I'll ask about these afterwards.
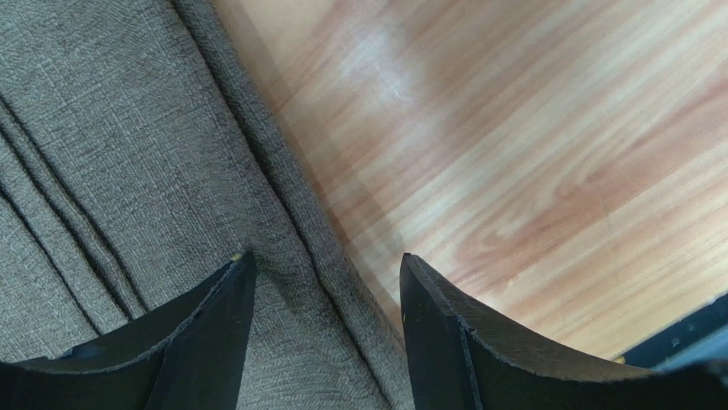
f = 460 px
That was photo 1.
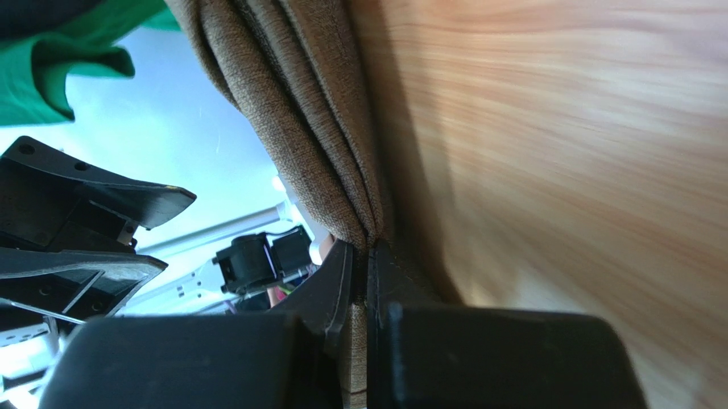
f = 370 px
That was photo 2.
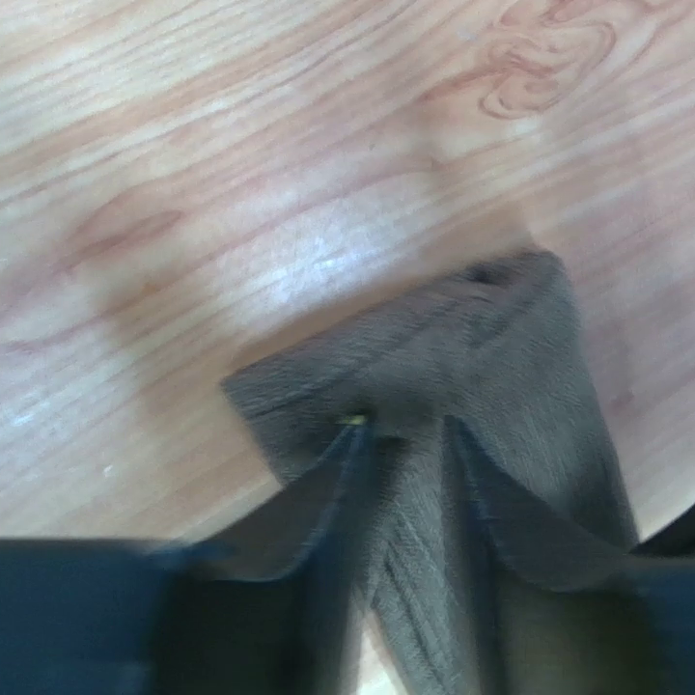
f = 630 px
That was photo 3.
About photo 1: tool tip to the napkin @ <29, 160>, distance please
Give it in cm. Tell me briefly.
The gap is 9.6 cm.
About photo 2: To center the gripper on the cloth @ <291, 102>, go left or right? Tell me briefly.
It's left for the cloth @ <291, 102>.
